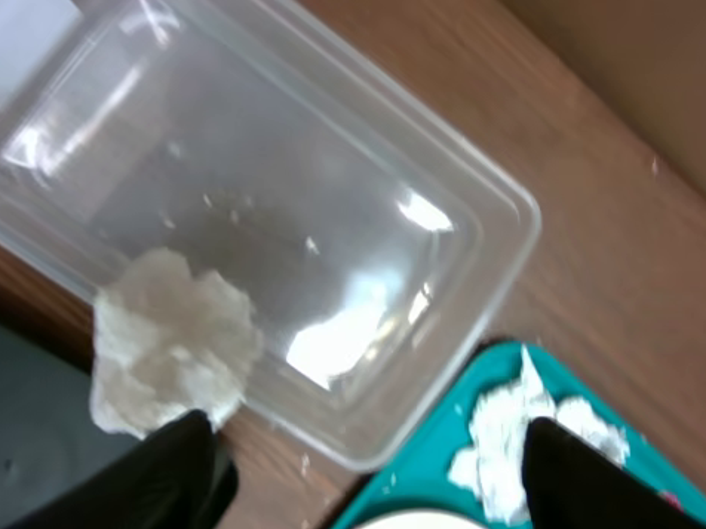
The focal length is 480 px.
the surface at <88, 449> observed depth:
33.6 centimetres
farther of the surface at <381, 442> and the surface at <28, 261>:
the surface at <28, 261>
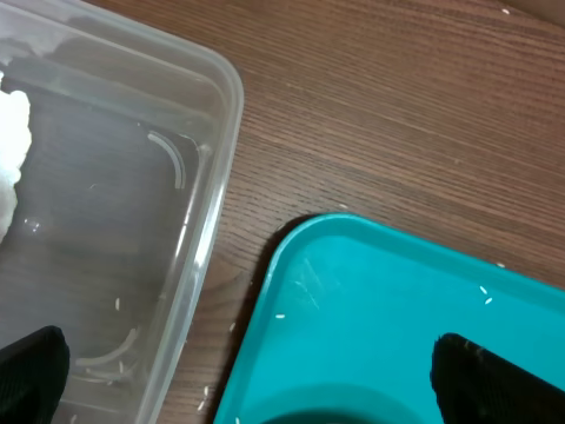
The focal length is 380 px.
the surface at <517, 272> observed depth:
29.9 centimetres
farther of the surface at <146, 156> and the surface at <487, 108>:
the surface at <487, 108>
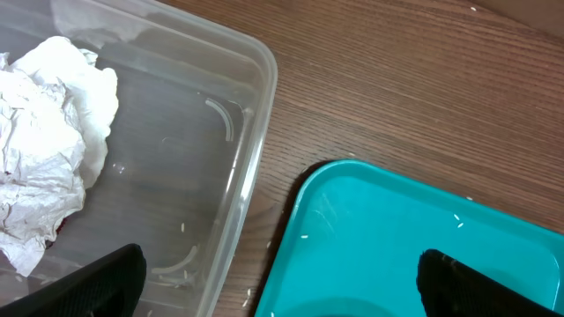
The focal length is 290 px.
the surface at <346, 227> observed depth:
25.7 centimetres
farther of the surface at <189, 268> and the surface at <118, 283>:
the surface at <189, 268>
